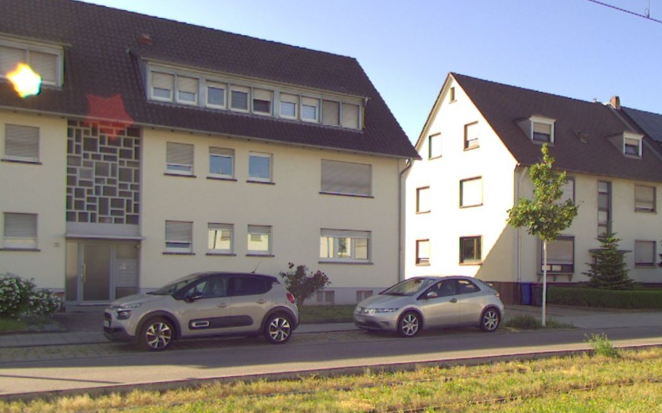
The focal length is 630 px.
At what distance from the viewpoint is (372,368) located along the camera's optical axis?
890 cm

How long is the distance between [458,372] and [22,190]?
654 inches

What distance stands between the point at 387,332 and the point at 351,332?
85 centimetres

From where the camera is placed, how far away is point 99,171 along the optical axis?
21.7 m

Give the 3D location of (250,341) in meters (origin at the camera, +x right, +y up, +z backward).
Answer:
(-1.66, -2.67, -12.93)

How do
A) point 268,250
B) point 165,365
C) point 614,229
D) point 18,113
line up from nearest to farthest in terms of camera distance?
point 165,365 < point 18,113 < point 268,250 < point 614,229

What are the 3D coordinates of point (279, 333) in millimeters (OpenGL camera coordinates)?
(-1096, -2606, -13359)

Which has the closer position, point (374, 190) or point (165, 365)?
point (165, 365)

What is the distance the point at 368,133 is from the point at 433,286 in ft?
36.2

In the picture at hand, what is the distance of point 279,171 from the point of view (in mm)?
24420

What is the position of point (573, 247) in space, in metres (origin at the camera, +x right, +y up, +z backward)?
(12.29, -1.98, -31.54)

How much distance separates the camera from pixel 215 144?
76.9ft

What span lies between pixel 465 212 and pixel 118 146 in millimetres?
17727

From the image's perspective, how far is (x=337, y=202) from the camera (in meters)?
25.5

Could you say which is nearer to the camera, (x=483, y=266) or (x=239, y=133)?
(x=239, y=133)

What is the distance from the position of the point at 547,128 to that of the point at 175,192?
64.1 feet

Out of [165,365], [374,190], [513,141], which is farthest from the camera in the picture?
[513,141]

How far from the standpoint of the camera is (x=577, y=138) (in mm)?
33851

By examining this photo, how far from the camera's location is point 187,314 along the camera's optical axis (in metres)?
12.5

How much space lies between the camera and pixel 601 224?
3255 centimetres

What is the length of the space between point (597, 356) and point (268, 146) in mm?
16382

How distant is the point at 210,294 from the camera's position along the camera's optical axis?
41.9ft

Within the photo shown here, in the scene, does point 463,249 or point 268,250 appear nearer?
point 268,250
